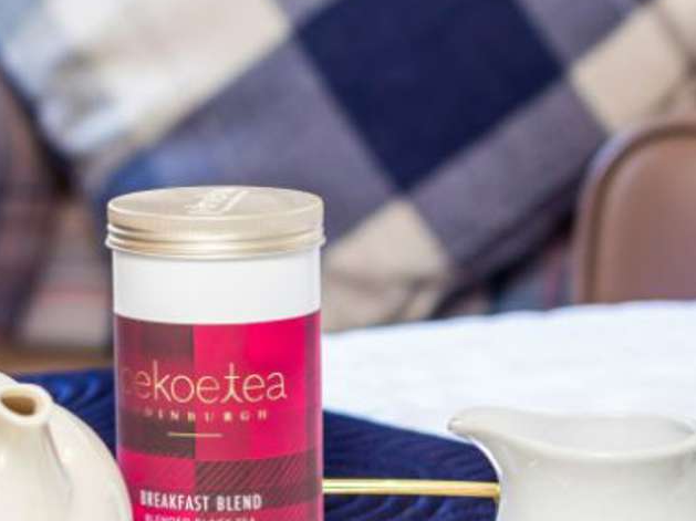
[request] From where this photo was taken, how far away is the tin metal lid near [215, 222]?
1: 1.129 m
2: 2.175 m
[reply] 1
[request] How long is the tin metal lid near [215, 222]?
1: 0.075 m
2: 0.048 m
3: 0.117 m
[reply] 1
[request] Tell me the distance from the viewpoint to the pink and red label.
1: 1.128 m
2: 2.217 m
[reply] 1
